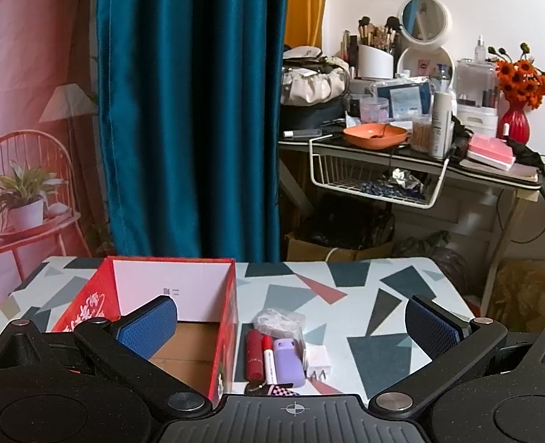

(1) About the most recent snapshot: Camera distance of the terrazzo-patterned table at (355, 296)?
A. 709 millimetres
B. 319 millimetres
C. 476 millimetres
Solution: A. 709 millimetres
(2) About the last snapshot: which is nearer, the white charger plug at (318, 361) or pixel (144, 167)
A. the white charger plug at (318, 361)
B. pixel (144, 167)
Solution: A. the white charger plug at (318, 361)
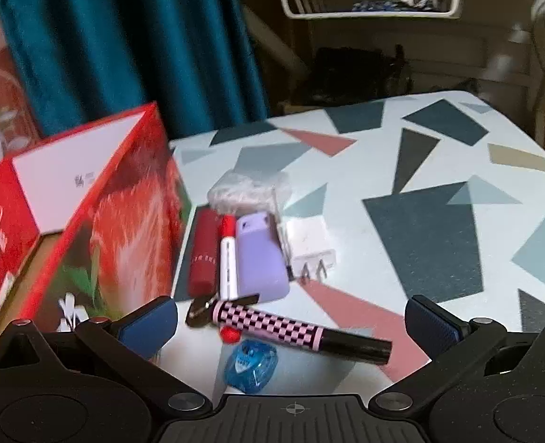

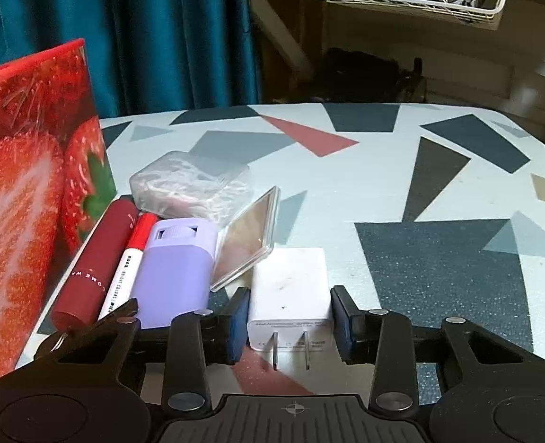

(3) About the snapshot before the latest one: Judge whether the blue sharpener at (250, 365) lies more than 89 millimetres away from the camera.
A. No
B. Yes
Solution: B. Yes
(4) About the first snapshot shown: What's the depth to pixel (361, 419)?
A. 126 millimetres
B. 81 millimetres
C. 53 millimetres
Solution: C. 53 millimetres
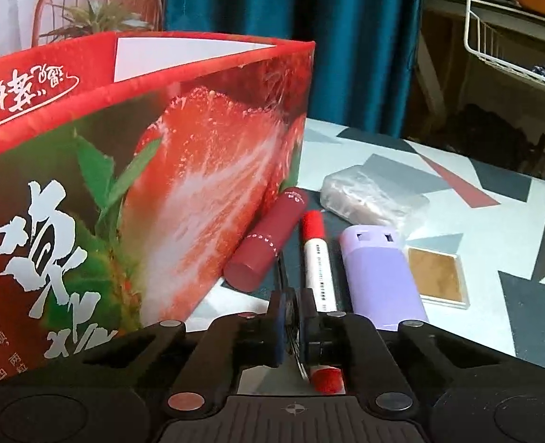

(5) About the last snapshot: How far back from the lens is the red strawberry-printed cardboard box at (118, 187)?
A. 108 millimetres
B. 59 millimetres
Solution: A. 108 millimetres
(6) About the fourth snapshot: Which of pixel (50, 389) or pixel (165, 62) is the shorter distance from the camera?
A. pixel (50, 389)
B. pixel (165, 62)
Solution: A. pixel (50, 389)
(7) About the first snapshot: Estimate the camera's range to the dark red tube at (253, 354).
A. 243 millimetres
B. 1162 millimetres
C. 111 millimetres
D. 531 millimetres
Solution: D. 531 millimetres
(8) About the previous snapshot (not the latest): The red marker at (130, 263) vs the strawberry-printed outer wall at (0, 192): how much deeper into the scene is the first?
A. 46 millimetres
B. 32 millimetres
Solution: A. 46 millimetres
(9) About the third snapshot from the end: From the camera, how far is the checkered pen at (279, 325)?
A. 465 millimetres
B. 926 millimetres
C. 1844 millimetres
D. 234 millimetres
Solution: D. 234 millimetres
